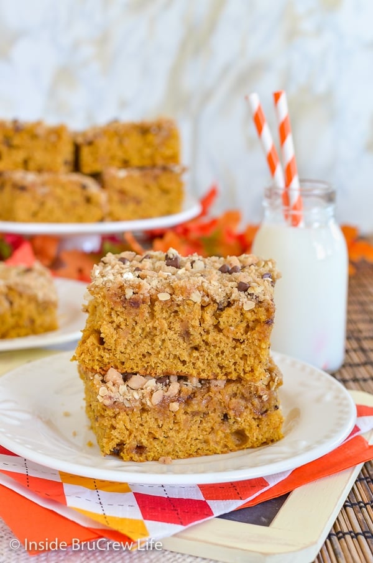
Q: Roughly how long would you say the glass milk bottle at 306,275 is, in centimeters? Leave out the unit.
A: 12.2
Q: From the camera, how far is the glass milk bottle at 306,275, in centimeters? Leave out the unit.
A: 63.0
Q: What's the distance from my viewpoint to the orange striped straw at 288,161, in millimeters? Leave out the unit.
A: 624
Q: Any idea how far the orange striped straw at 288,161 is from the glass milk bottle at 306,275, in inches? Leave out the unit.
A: 2.9
